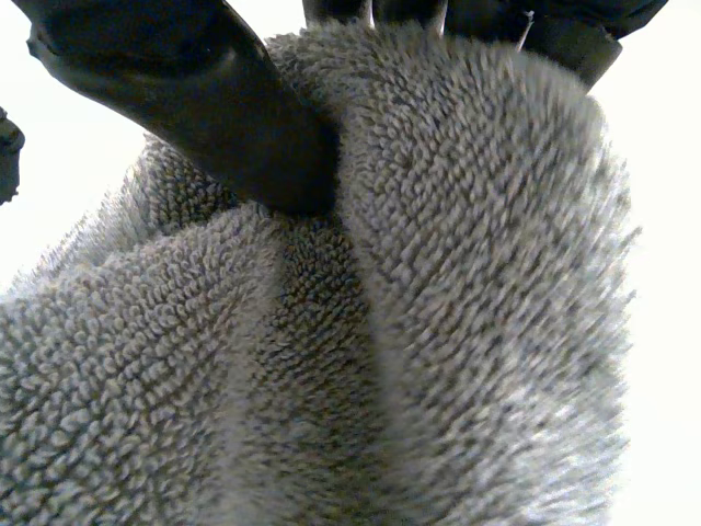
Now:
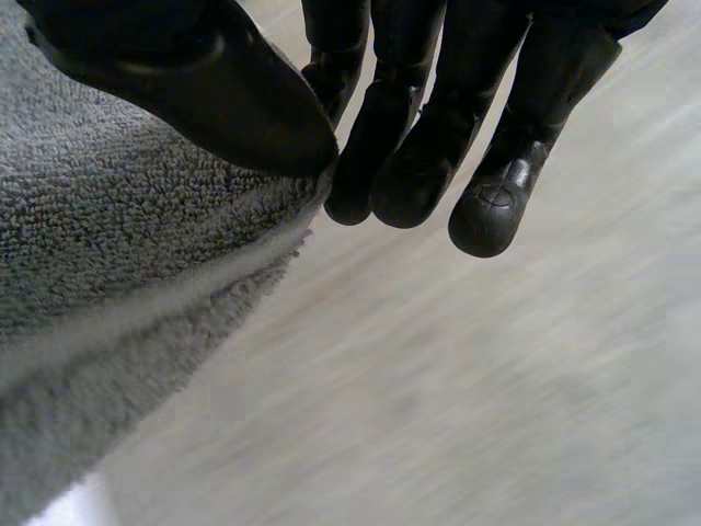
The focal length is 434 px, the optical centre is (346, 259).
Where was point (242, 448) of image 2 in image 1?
out of view
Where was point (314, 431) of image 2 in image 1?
out of view
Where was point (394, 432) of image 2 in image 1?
out of view
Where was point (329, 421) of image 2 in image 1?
out of view
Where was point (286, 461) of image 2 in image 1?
out of view
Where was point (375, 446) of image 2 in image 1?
out of view
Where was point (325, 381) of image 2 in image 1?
out of view
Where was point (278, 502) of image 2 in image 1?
out of view
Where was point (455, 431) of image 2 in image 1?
out of view
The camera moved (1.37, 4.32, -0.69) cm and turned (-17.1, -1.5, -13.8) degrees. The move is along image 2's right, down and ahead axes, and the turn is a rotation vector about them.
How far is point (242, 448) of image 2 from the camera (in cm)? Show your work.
Same point in image 1: out of view, so can't triangulate
Estimated depth: about 54.5 cm
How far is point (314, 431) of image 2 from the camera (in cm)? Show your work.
Same point in image 1: out of view, so can't triangulate
Estimated depth: about 53.7 cm
